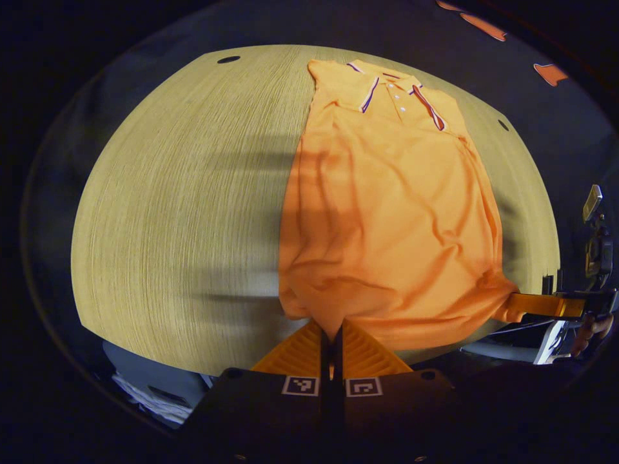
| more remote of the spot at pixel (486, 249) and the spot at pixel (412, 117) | The spot at pixel (412, 117) |
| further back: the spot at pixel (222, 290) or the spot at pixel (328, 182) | The spot at pixel (328, 182) |
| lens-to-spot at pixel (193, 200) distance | 20 cm |
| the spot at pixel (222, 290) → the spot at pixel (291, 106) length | 29 cm |
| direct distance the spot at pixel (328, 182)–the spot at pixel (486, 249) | 27 cm |
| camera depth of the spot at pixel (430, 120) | 28 cm |
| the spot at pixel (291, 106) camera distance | 26 cm |
